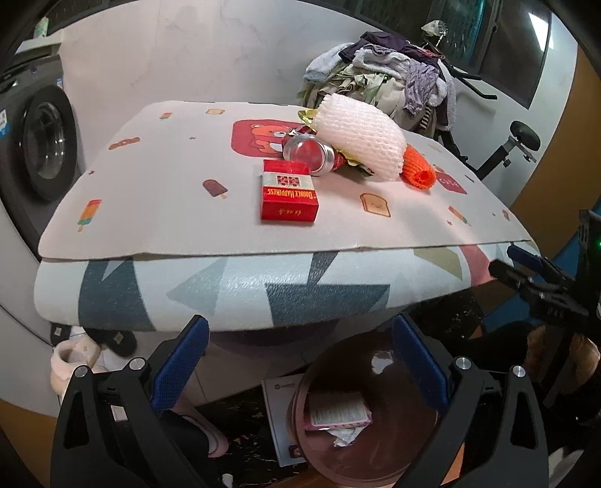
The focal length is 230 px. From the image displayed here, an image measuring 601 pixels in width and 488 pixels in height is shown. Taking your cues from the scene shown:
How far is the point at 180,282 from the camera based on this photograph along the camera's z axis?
6.75 inches

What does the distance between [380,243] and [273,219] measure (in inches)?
4.64

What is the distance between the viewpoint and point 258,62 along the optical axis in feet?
2.858

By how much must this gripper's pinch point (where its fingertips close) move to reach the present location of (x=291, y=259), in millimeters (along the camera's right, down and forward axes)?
(-6, -26, 77)

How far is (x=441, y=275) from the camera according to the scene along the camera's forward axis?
24.0 cm

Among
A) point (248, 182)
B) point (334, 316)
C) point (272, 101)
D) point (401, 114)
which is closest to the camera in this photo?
point (334, 316)

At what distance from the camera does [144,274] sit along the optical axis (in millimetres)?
165

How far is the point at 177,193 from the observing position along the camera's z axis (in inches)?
9.13

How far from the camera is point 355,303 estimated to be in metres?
0.200

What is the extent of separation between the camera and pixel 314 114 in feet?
0.966

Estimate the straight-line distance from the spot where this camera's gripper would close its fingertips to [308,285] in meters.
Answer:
0.067

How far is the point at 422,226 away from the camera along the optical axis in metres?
0.284

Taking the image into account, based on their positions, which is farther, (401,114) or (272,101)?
(272,101)

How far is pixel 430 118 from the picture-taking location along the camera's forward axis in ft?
2.719

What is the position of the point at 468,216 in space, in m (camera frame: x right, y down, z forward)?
(0.317, -0.062, 0.346)

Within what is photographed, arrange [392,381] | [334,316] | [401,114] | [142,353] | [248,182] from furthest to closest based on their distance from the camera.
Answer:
[401,114]
[142,353]
[392,381]
[248,182]
[334,316]

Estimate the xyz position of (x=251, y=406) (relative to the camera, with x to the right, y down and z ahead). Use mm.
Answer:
(-121, 399, 483)

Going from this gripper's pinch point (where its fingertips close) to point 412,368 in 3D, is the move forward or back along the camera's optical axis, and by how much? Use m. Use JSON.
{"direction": "back", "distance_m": 0.048}

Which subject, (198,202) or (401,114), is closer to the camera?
(198,202)

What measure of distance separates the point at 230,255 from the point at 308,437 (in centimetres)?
43.2

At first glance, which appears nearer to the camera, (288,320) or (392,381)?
(288,320)

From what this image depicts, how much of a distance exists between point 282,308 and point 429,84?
109.0 centimetres

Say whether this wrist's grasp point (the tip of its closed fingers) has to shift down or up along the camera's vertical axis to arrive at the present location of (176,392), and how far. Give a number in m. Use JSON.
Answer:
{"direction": "down", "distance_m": 0.020}

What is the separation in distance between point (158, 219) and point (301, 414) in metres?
0.286

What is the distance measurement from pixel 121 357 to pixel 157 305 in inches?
22.73

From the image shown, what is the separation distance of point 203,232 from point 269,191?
7.6 cm

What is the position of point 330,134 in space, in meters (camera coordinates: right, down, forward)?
(0.037, -0.135, 0.246)
